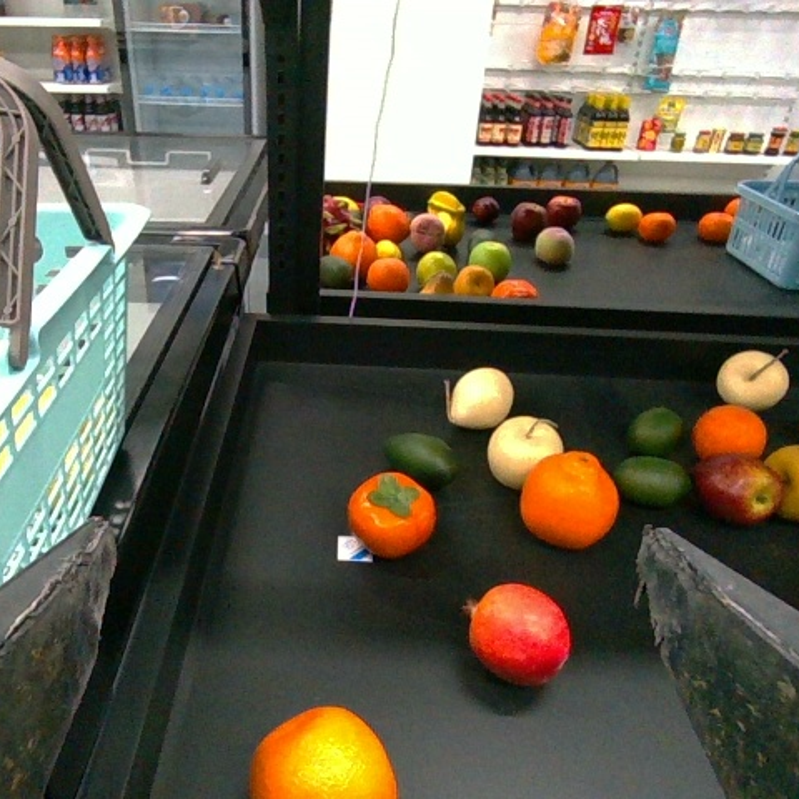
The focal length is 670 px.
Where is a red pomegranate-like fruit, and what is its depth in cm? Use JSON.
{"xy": [518, 631], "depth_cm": 52.6}
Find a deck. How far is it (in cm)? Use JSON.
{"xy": [285, 565], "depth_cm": 66.8}
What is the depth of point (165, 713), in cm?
50.6
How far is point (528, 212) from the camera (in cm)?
154.9
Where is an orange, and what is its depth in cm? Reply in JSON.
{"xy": [322, 759], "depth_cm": 42.2}
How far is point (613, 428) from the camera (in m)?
0.90
